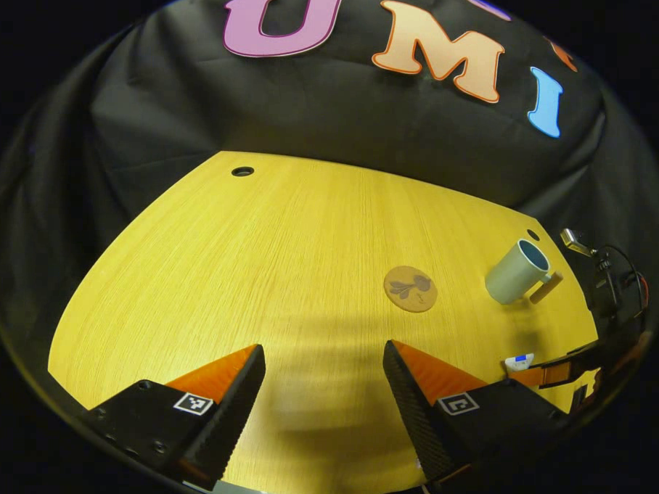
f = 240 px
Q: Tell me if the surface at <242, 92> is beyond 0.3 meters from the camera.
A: yes
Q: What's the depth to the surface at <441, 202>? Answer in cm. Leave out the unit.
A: 53.0
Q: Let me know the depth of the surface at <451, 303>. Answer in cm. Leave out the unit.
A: 28.3
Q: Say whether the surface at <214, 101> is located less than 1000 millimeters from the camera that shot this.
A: yes
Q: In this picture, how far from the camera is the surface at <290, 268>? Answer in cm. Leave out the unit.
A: 29.2
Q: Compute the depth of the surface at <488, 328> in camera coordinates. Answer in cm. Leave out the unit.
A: 25.4
